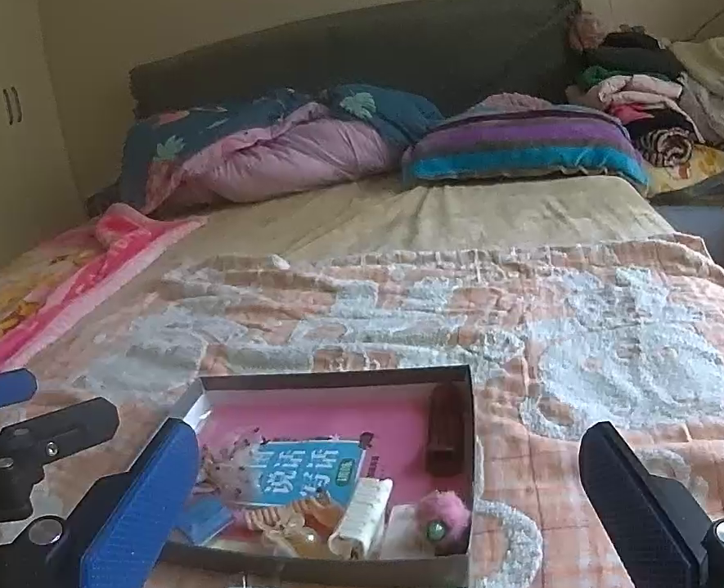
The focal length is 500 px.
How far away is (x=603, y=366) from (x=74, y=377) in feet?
2.346

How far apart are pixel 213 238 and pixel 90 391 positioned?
656mm

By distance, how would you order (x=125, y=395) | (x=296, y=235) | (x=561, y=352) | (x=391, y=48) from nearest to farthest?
(x=561, y=352) < (x=125, y=395) < (x=296, y=235) < (x=391, y=48)

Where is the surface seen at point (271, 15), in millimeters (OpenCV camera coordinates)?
(-455, -1345, 2139)

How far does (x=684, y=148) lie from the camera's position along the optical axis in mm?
1310

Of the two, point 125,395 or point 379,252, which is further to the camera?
point 379,252

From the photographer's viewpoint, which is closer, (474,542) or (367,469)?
(474,542)

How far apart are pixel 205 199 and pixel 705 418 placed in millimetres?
1419

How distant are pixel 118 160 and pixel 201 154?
5.225ft

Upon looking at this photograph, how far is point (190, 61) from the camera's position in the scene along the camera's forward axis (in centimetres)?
218.5

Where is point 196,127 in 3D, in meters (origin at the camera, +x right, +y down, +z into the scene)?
(-0.518, -0.513, 1.444)

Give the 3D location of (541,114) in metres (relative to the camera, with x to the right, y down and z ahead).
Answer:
(0.473, -0.479, 1.211)

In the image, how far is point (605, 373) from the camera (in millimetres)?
473

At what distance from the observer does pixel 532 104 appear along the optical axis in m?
1.476

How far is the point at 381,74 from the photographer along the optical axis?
198.7cm

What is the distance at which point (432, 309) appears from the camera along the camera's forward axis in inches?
26.62

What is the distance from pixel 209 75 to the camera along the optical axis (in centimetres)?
217.0

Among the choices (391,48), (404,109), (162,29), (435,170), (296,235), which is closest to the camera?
(296,235)

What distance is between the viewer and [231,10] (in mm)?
2154

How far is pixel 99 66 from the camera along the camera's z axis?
7.793 feet

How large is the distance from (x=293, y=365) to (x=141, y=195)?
1113 millimetres

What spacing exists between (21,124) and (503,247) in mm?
2777

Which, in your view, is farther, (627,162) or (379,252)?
(627,162)
